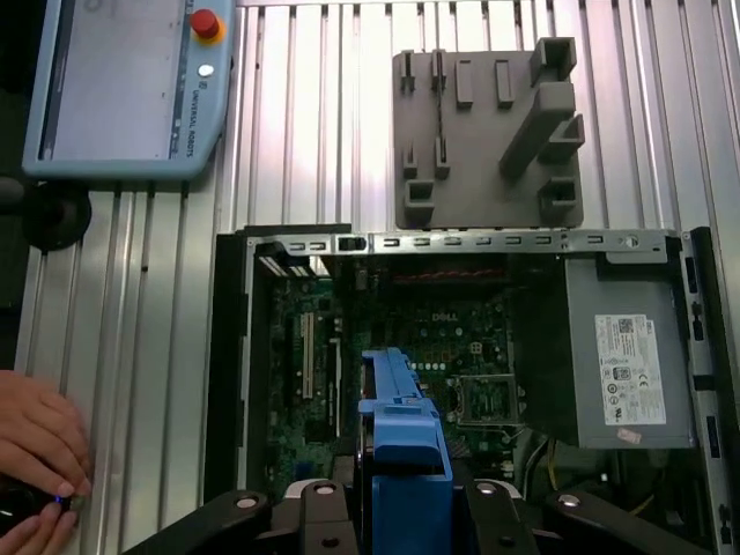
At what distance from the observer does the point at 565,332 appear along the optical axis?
34.1cm

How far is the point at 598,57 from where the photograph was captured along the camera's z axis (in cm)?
54.9

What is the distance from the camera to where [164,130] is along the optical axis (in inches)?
20.23

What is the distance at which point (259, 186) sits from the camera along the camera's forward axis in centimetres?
53.2

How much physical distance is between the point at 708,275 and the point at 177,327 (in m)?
0.491

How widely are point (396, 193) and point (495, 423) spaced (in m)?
0.266

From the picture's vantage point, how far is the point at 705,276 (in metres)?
0.325

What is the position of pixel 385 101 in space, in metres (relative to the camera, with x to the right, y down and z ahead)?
(0.022, -0.216, 0.546)

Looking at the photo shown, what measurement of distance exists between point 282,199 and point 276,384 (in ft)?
0.683

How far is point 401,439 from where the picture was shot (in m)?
0.122

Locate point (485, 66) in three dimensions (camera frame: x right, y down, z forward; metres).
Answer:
(0.139, -0.255, 0.538)

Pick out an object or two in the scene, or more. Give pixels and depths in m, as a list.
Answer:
- green motherboard [463, 334]: 0.473 m

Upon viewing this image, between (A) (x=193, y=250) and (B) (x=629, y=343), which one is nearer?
(B) (x=629, y=343)

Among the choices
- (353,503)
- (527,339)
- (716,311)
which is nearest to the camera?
(353,503)

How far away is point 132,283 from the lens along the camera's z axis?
1.692 feet

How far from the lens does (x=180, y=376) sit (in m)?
0.495

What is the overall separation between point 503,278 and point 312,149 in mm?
299

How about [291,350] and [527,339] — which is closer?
[527,339]
